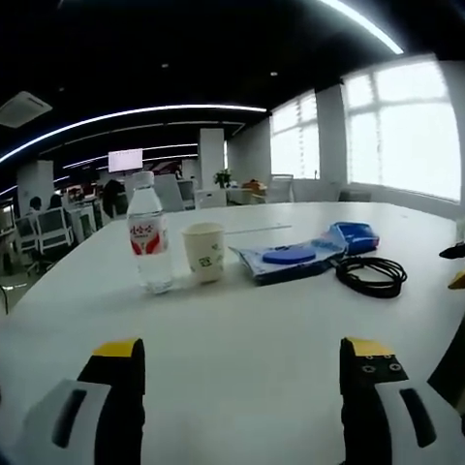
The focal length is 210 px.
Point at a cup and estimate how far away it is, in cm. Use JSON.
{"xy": [202, 236], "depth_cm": 28.5}
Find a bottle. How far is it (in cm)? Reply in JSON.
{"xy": [146, 218], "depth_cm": 24.7}
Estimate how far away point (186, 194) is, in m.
2.583
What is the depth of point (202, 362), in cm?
17.0
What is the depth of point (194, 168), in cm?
567.5
